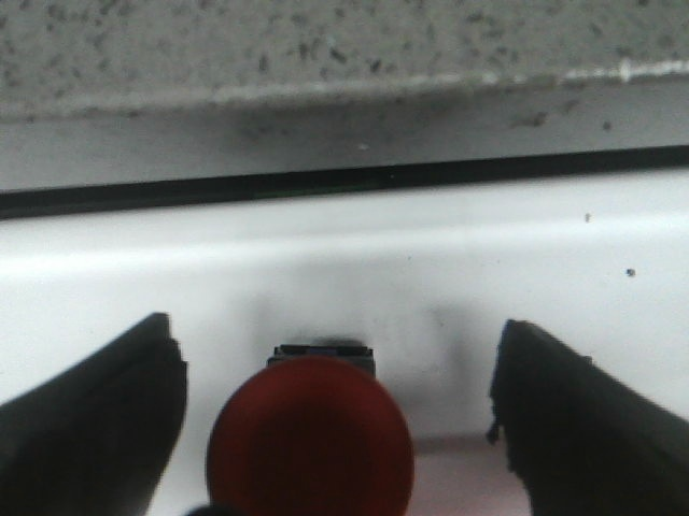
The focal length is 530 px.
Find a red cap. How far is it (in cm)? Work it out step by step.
Pixel: (310, 445)
Edge pixels: (213, 428), (407, 428)
Size in pixels = 407 − 213 = 194 px
Real size ≈ 3.7 cm
Depth = focal length × real size ÷ size in pixels = 530 × 3.7 ÷ 194 = 10.1 cm
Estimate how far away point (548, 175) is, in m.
0.183
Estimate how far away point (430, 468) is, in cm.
16.1
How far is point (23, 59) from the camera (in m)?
0.087
